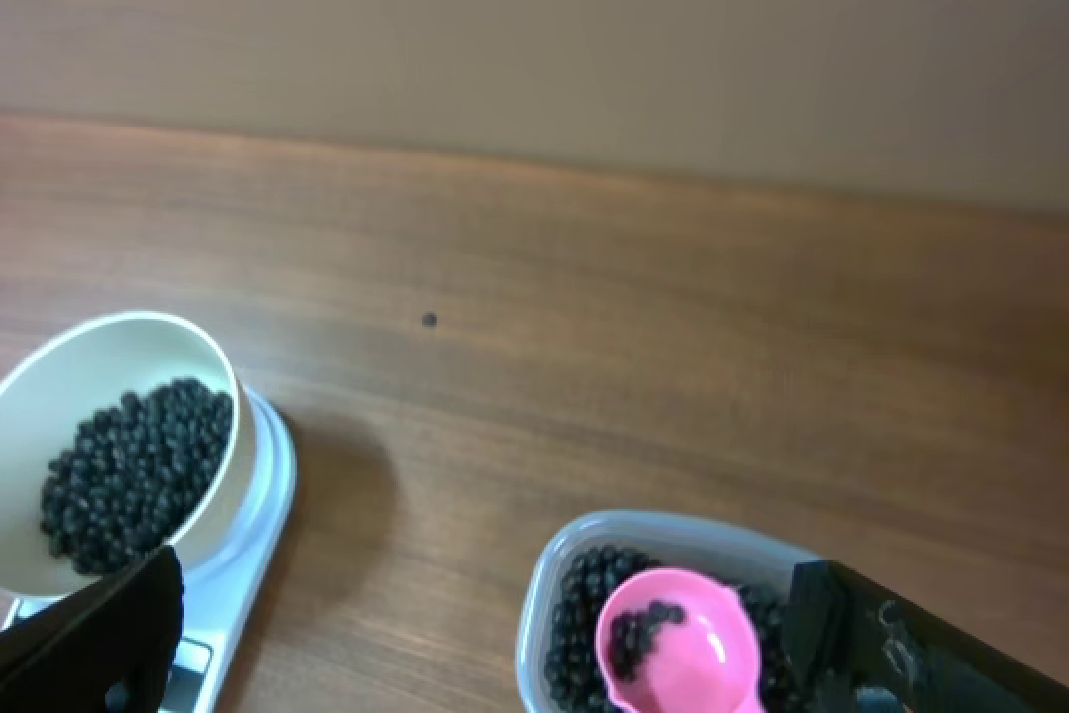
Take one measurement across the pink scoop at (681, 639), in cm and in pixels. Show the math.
Physical size ≈ 7.6 cm
Edges: (594, 639), (759, 639)
Size in pixels = 759 - 594 = 165 px
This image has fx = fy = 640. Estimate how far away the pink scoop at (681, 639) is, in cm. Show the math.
Depth = focal length * physical size / size in pixels = 640 * 7.6 / 165 = 29.5 cm
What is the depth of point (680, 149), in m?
0.495
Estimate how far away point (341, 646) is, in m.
0.383
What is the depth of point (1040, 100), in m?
0.385
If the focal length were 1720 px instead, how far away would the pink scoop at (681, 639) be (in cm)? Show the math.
Depth = focal length * physical size / size in pixels = 1720 * 7.6 / 165 = 79.2 cm
